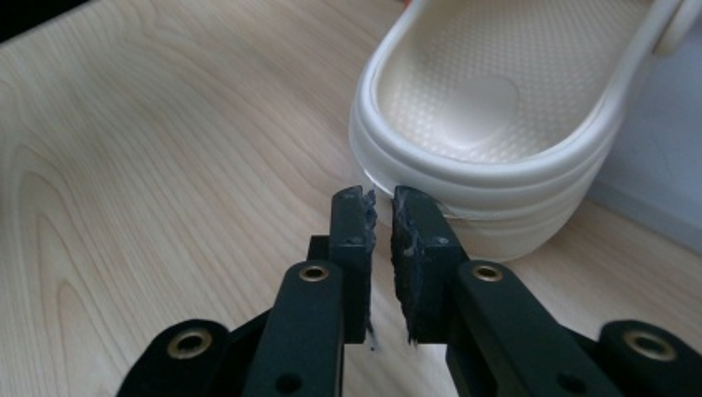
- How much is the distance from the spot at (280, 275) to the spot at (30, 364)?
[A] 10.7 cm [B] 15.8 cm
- [A] 10.7 cm
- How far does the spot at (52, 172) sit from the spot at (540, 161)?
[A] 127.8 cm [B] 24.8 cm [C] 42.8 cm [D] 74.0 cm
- [B] 24.8 cm
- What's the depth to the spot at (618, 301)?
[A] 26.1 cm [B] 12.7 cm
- [B] 12.7 cm
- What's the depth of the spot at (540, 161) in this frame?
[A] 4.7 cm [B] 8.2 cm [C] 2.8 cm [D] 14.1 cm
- [B] 8.2 cm
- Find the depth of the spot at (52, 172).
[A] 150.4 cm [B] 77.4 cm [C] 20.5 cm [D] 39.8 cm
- [C] 20.5 cm
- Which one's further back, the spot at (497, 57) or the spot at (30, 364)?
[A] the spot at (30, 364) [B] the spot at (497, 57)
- [A] the spot at (30, 364)
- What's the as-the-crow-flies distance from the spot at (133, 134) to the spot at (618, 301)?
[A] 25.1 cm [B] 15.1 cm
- [A] 25.1 cm
